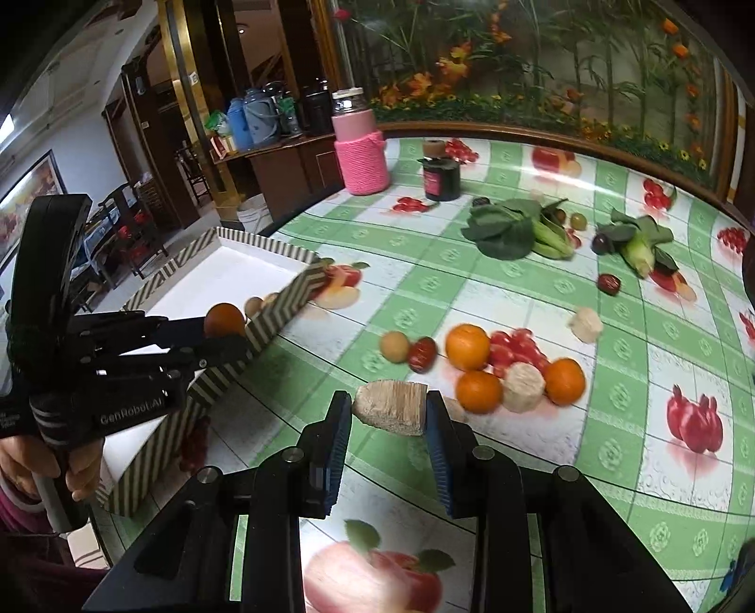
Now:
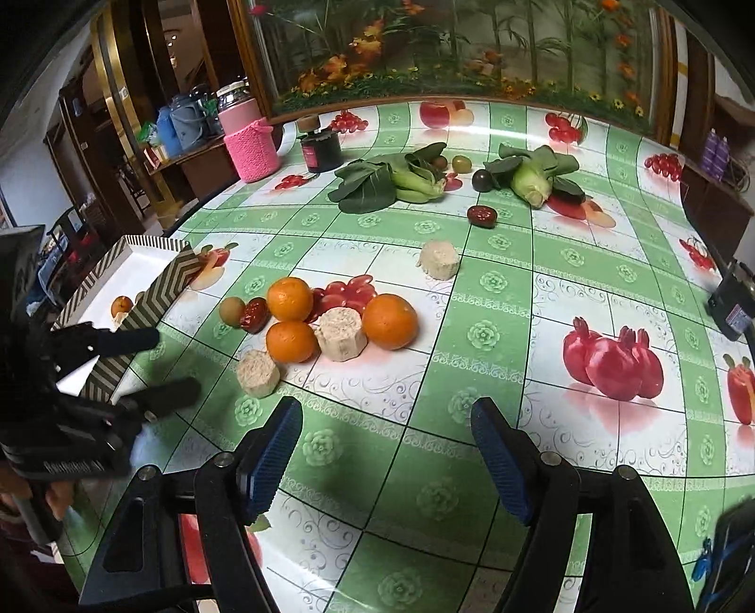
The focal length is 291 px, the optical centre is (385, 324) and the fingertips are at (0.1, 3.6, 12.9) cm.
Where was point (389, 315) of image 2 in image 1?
[574, 379]
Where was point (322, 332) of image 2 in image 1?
[512, 386]
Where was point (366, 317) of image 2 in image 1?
[554, 377]
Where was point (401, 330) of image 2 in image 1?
[578, 391]
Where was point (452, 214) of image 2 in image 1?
[581, 275]
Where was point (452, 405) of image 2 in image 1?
[601, 453]
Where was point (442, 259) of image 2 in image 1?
[593, 326]
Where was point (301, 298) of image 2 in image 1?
[485, 349]
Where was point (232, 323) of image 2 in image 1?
[396, 358]
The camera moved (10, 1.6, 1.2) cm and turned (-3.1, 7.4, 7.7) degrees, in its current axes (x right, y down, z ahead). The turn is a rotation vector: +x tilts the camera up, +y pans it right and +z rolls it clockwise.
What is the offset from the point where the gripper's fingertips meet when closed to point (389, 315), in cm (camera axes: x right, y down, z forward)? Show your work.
In image 1: (574, 379)
Lens distortion: too large to triangulate
Depth ~ 15.9 cm
Right of the camera = (x - centre x) * depth / focal length = (389 - 385) * 15.9 / 291 = 0.2 cm
Down from the camera = (y - centre y) * depth / focal length = (315 - 324) * 15.9 / 291 = -0.5 cm
From the fingertips = (right, down, depth) - fingertips = (0.2, -0.5, 15.9) - (0.1, 3.6, 12.9) = (0.1, -4.1, 3.0) cm
Between the fingers? no
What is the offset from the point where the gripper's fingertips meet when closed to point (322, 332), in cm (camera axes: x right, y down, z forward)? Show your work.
In image 1: (512, 386)
Lens distortion: too large to triangulate
Depth ~ 17.0 cm
Right of the camera = (x - centre x) * depth / focal length = (322 - 385) * 17.0 / 291 = -3.7 cm
Down from the camera = (y - centre y) * depth / focal length = (332 - 324) * 17.0 / 291 = 0.5 cm
From the fingertips = (right, down, depth) - fingertips = (-3.7, 0.5, 17.0) - (0.1, 3.6, 12.9) = (-3.8, -3.1, 4.1) cm
Between the fingers? no
